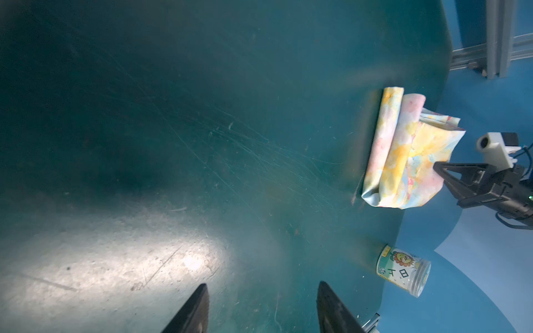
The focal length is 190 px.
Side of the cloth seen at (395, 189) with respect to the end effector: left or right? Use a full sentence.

The cloth seen at (395, 189) is positioned to the gripper's right.

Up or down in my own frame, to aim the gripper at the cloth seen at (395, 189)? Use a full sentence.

To aim directly at the cloth seen at (395, 189), the end effector must shift, in its own frame, down.

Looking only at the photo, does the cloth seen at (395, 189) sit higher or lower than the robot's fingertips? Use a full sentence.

In the photo, the cloth seen at (395, 189) appears higher than the robot's fingertips.

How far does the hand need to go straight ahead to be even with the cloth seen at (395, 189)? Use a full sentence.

The forward distance from the fingertips along the tool axis to the cloth seen at (395, 189) is 0.195 m.

